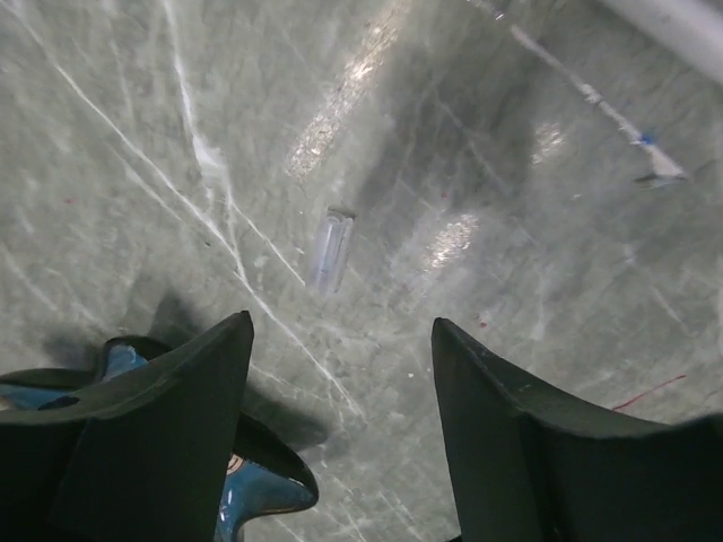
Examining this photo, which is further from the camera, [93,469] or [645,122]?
[645,122]

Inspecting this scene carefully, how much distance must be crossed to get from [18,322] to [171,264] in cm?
15.1

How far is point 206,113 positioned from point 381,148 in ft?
0.252

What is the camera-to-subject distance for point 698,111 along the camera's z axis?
0.145 meters

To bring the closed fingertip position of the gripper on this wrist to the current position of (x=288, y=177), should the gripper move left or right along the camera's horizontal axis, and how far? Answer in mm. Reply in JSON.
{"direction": "left", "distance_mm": 25}

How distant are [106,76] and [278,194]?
0.089 metres

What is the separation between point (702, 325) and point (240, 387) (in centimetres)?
18.7

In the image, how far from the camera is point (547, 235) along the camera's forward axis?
179 millimetres

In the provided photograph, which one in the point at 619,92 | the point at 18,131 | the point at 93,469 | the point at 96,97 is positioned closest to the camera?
the point at 93,469

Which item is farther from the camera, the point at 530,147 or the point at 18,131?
the point at 18,131

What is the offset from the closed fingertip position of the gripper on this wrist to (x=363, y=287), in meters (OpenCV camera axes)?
(0.007, -0.011, 0.065)

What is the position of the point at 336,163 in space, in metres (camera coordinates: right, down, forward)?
(-0.010, -0.046, 0.185)

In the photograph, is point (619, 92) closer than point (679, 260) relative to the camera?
Yes

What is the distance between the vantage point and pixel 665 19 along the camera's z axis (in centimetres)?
13.2

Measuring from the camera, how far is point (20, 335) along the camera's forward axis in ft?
1.008

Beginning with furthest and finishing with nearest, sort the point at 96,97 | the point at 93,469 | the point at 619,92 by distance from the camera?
1. the point at 96,97
2. the point at 619,92
3. the point at 93,469

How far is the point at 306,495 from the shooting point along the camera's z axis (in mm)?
258

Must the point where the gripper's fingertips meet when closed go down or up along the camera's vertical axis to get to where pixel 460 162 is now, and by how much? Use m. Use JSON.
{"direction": "up", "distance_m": 0.061}

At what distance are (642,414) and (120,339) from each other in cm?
26.2

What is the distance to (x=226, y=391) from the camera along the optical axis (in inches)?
4.80

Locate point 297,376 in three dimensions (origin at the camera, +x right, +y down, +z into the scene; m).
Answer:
(-0.037, 0.060, 0.260)

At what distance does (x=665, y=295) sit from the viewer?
0.180m

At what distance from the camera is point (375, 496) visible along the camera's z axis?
0.306 metres

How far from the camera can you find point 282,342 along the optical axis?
0.248 meters

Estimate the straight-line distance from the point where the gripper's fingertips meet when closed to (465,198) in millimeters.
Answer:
75

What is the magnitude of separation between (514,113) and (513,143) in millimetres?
11

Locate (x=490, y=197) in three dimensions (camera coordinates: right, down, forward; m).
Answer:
(0.052, -0.031, 0.176)
